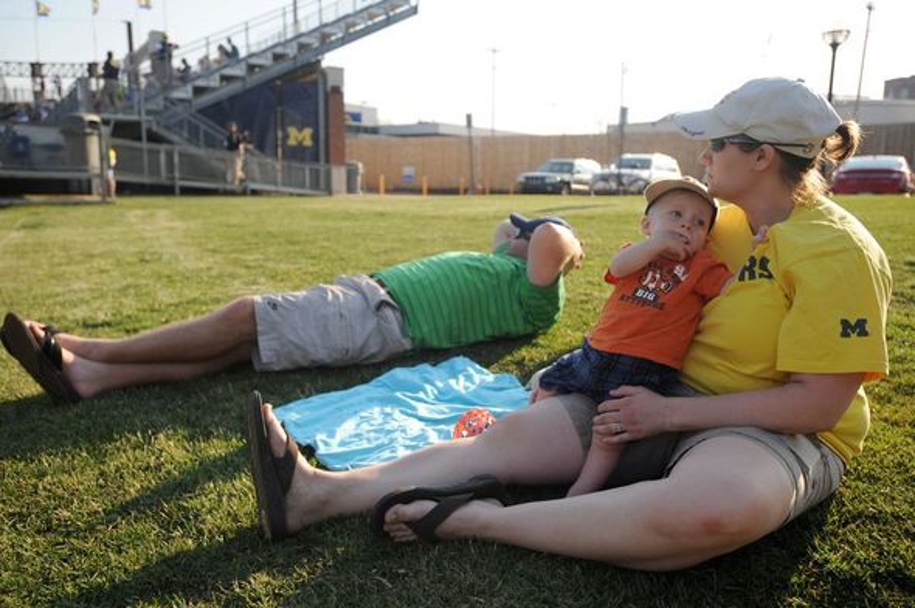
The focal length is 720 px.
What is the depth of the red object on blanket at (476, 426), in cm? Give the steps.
Endpoints: (451, 438), (492, 413)
Real size ≈ 19.4 cm
Size in pixels = √((492 - 451)² + (438 - 413)²) = 48 px
Distance from the camera = focal length · real size / size in pixels = 720 · 19.4 / 48 = 291.0 cm
